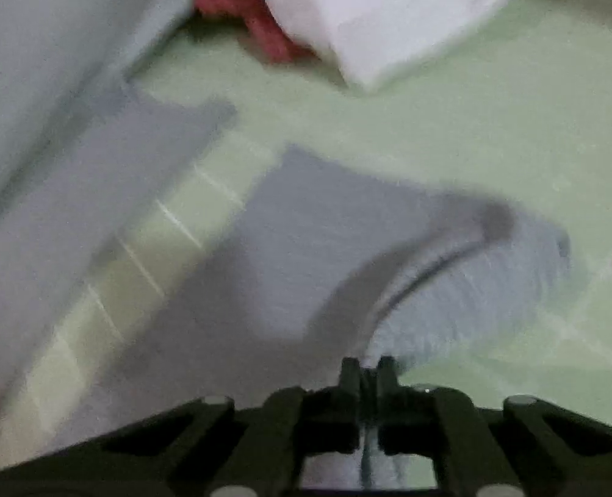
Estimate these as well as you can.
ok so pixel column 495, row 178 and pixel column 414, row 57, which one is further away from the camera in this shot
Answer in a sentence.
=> Given pixel column 495, row 178 and pixel column 414, row 57, the farther one from the lens is pixel column 414, row 57.
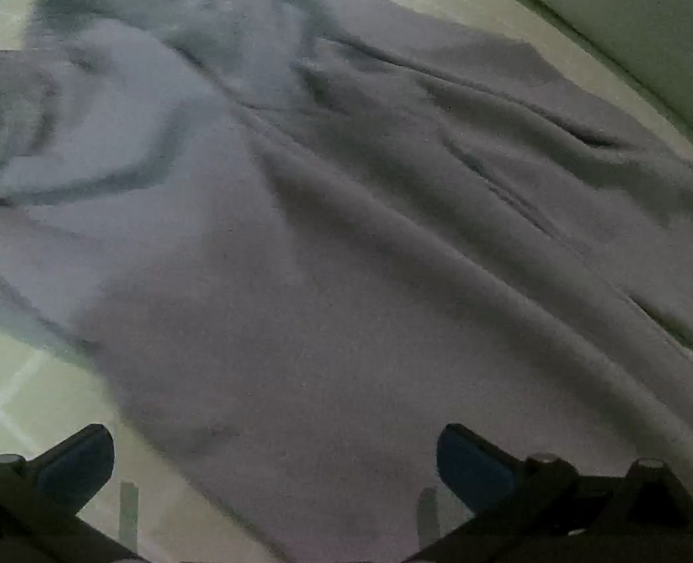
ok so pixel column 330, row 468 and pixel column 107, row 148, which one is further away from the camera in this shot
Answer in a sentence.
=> Given pixel column 330, row 468 and pixel column 107, row 148, the farther one from the lens is pixel column 107, row 148.
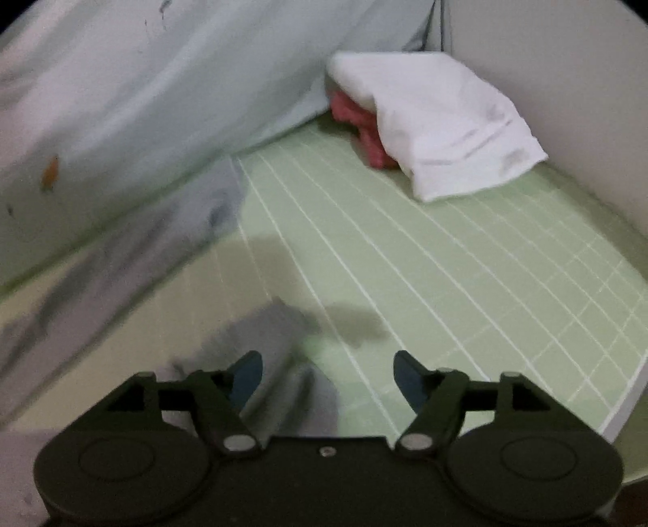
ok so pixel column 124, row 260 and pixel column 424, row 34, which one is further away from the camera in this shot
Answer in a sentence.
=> Given pixel column 124, row 260 and pixel column 424, row 34, the farther one from the lens is pixel column 424, row 34.
